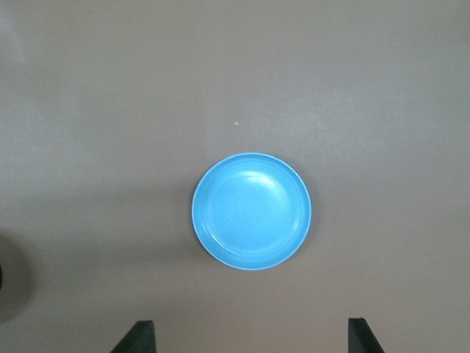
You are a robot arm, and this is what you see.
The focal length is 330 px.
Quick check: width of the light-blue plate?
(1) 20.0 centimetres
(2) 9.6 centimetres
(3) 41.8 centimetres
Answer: 1
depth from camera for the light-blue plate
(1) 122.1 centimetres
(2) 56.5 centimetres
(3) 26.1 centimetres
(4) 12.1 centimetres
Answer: 2
